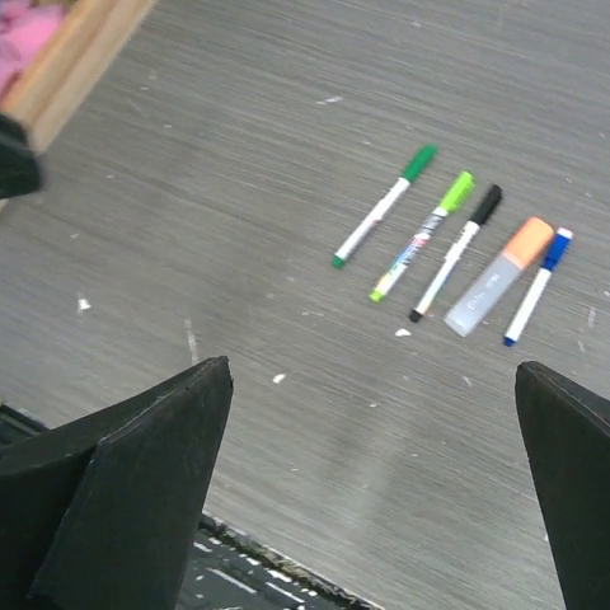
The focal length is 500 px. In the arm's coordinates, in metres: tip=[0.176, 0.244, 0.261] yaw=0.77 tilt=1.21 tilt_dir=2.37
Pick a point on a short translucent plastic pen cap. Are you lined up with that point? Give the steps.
Short translucent plastic pen cap: at (535, 234)
Where the gripper would land, going straight down: (399, 439)
Error right in the picture ≈ 0.114 m
Error up in the picture ≈ 0.159 m
Picture right, in the arm's axes = (cos(yaw), sin(yaw)) = (cos(0.77), sin(0.77)) = (0.718, 0.696)
Picture up, in the arm's axes = (-sin(yaw), cos(yaw)) = (-0.696, 0.718)
Move = error right * picture right + error up * picture up = 0.114 * (0.718, 0.696) + 0.159 * (-0.696, 0.718) = (-0.029, 0.194) m
Goal = tip + move = (0.176, 0.244) + (-0.029, 0.194) = (0.147, 0.438) m
Distance to move = sqrt((-0.029)^2 + 0.194^2) = 0.196 m
Lined up (within 0.02 m)? 0.196 >= 0.02, so no
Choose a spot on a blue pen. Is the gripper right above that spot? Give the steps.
Blue pen: at (564, 235)
Where the gripper would land, going straight down: (399, 439)
Error right in the picture ≈ 0.140 m
Error up in the picture ≈ 0.160 m
Picture right, in the arm's axes = (cos(yaw), sin(yaw)) = (cos(0.77), sin(0.77)) = (0.718, 0.696)
Picture up, in the arm's axes = (-sin(yaw), cos(yaw)) = (-0.696, 0.718)
Move = error right * picture right + error up * picture up = 0.140 * (0.718, 0.696) + 0.160 * (-0.696, 0.718) = (-0.011, 0.212) m
Goal = tip + move = (0.176, 0.244) + (-0.011, 0.212) = (0.165, 0.456) m
Distance to move = sqrt((-0.011)^2 + 0.212^2) = 0.212 m
Lined up (within 0.02 m)? 0.212 >= 0.02, so no
